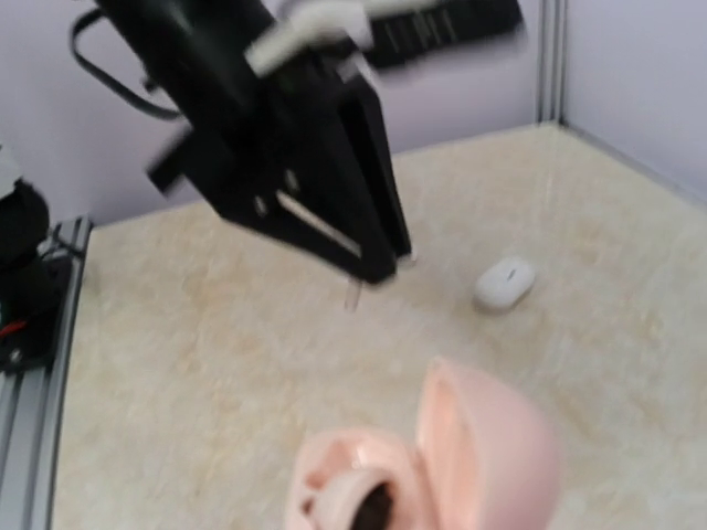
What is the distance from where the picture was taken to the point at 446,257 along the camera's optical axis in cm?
56.8

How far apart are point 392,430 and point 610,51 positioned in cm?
64.2

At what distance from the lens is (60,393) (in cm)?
45.9

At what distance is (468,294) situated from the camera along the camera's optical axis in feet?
1.686

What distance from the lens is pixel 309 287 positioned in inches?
21.67

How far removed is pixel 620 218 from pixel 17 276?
2.113 feet

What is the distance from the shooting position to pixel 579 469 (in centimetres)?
34.4

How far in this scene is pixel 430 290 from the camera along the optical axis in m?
0.524

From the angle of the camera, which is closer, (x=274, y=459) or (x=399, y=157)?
(x=274, y=459)

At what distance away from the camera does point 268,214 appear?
233 millimetres

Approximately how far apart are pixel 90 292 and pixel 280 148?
46.8 cm

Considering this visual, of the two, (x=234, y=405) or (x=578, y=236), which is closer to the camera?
(x=234, y=405)

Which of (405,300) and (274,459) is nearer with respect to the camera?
(274,459)

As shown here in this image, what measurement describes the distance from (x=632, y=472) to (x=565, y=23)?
711 mm

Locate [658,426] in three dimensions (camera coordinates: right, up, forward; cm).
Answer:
(22.1, -11.5, 36.2)

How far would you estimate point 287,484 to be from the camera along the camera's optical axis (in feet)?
1.192

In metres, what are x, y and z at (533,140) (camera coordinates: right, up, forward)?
(0.273, 0.184, 0.799)
